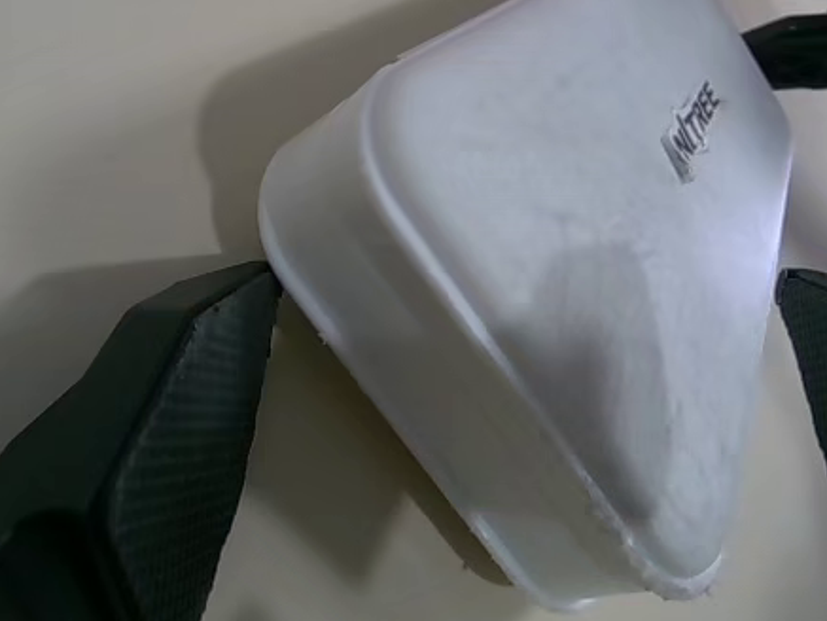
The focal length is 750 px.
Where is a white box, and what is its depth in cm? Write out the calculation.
Pixel: (536, 262)
Endpoints: (439, 37), (728, 528)
Apparent size = sqrt((728 - 439)^2 + (528 - 37)^2) = 570 px
True size: about 7.8 cm
Depth = focal length * true size / apparent size = 750 * 7.8 / 570 = 10.3 cm
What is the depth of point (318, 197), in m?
0.086
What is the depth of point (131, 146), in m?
0.098
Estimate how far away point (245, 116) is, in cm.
11.2
